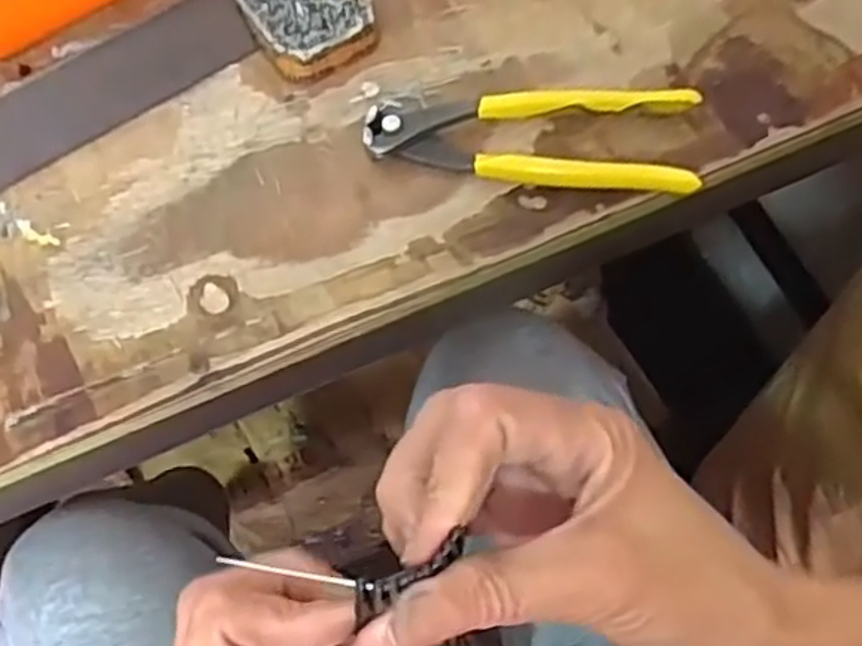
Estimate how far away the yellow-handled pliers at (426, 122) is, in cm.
43.5
